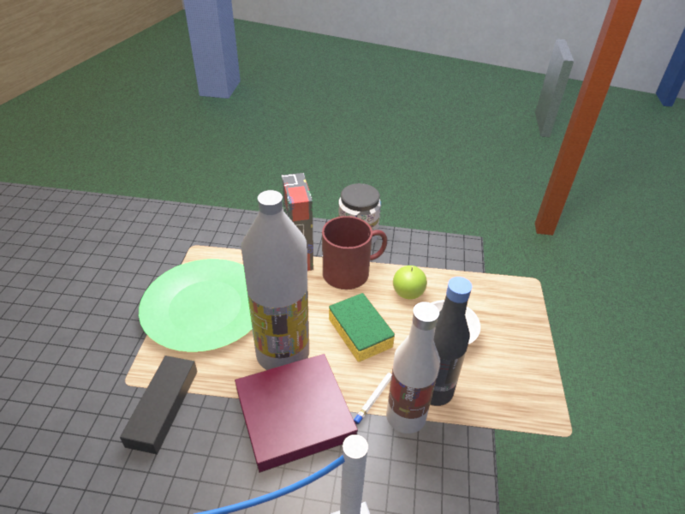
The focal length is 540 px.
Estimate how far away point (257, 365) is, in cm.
86.2
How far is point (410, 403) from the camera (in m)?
0.728
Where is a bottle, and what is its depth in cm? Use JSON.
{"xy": [414, 373], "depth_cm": 68.5}
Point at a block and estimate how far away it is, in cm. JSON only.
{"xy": [159, 405], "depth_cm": 77.1}
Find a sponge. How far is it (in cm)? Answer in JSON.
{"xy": [360, 326], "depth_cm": 88.0}
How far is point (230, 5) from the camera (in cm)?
289.2
